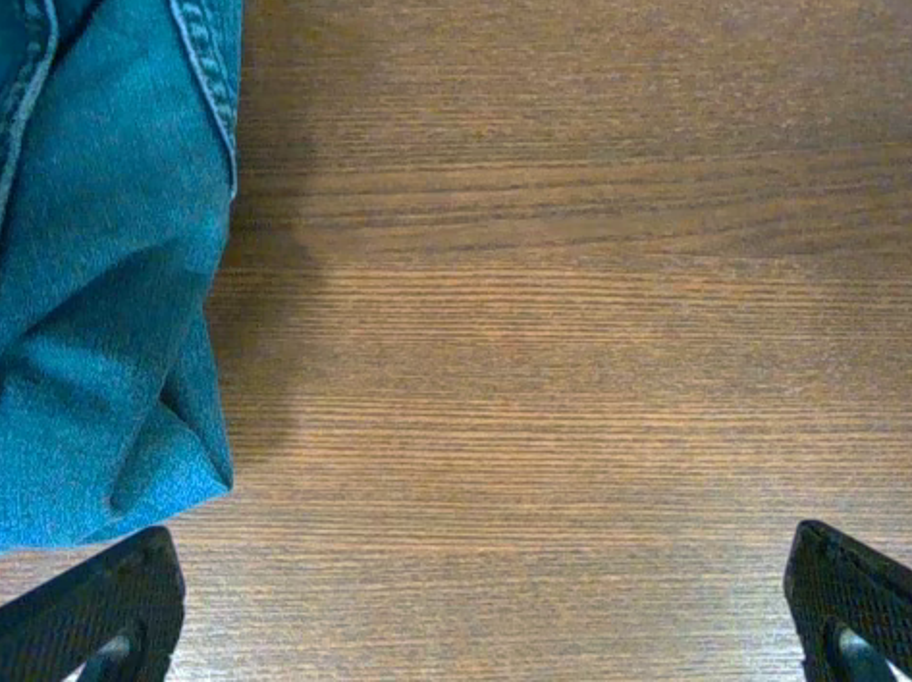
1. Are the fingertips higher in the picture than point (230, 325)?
no
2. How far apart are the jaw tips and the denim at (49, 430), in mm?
126 millimeters
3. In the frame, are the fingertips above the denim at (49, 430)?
no
